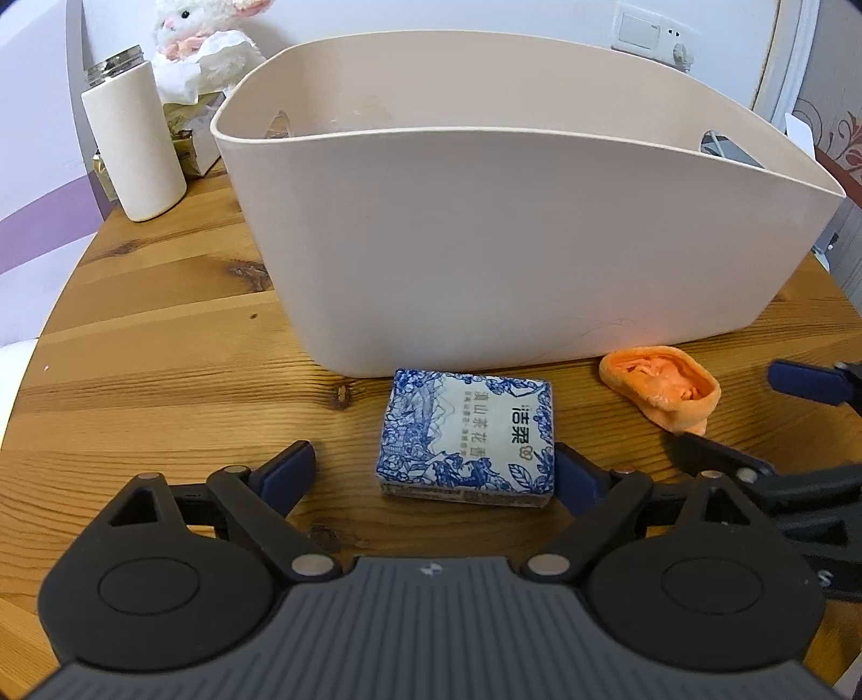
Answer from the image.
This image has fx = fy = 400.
Prompt: If the blue-and-white tissue pack at (x=471, y=438) tows the white tumbler at (x=148, y=166) behind it, which way is the pair heading in the image, right or left?
Response: Right.

Prompt: If someone named the wrong side of the blue-and-white tissue pack at (x=471, y=438) for the white tumbler at (x=148, y=166) from the camera's view, which side would a correction say: left or right?
Response: Left.

Prompt: Judging sizes from this photo as if everything were the same distance away, would you underestimate or overestimate the size of the blue-and-white tissue pack at (x=471, y=438) relative to the white tumbler at (x=148, y=166)?
Response: Overestimate.

Prompt: If the blue-and-white tissue pack at (x=471, y=438) and the white tumbler at (x=148, y=166) were lined up directly in front of the lens without changing how far each is from it, which would be at least partly hidden, the blue-and-white tissue pack at (x=471, y=438) or the white tumbler at (x=148, y=166)?
Response: The white tumbler.

